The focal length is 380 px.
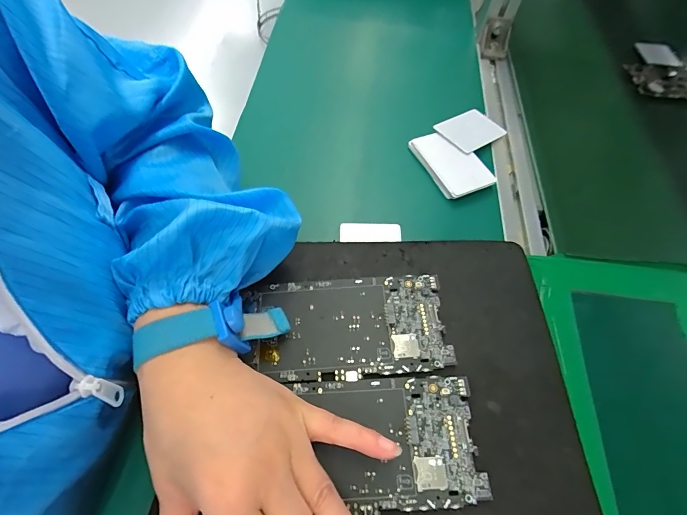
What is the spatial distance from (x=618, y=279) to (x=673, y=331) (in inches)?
2.26

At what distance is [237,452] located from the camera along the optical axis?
18.2cm

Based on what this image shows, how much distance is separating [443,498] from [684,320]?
0.27 m

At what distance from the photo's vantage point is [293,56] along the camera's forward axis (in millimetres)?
623

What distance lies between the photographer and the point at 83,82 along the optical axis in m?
0.21

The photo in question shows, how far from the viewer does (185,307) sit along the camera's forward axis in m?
0.22

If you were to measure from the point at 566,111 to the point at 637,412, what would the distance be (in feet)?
1.58

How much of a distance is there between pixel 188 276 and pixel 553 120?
630 mm

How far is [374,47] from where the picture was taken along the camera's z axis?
57.2 centimetres

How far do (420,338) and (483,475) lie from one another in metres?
0.09

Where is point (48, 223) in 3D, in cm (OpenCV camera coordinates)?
(-14.5, -1.7, 18.6)

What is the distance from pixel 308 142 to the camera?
71.1 centimetres

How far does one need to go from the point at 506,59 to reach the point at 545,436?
0.49 m

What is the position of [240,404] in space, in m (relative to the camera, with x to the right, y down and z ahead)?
(-0.054, 0.077, 0.200)

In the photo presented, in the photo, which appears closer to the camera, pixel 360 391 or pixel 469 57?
pixel 360 391

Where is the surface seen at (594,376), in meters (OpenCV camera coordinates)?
(0.202, 0.096, 0.304)

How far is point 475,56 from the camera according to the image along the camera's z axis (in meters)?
0.54

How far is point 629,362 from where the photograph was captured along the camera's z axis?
310 mm

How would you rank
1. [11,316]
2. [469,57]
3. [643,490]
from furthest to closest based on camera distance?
[469,57]
[643,490]
[11,316]

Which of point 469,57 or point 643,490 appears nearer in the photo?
point 643,490

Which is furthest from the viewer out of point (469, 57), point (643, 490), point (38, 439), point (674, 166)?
point (674, 166)

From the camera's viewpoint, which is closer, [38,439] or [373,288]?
[38,439]

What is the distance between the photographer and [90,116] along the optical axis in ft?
0.69
